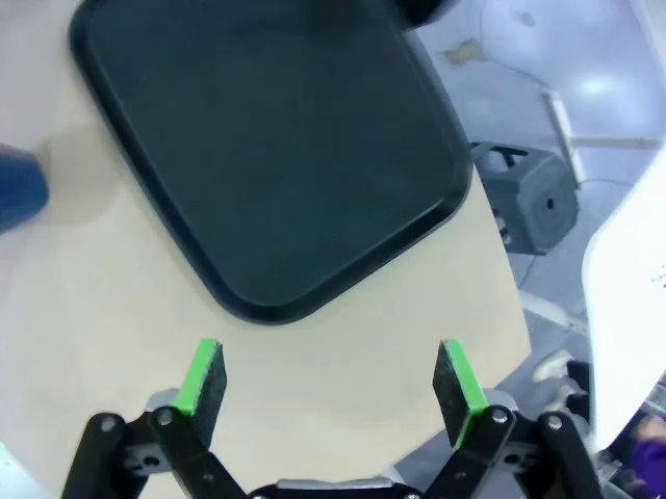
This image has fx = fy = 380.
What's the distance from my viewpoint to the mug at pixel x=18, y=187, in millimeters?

The camera is 193 millimeters from the mug at pixel x=18, y=187.

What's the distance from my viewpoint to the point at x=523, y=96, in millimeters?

The camera is 1377 millimeters from the point at x=523, y=96.

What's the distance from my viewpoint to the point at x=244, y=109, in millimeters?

The camera is 280 millimeters from the point at x=244, y=109.

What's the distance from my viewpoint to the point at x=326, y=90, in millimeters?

The camera is 298 millimeters from the point at x=326, y=90.

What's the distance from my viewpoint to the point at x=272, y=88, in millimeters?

The camera is 284 millimeters from the point at x=272, y=88.

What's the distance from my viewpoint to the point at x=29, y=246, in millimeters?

The camera is 245 millimeters from the point at x=29, y=246.

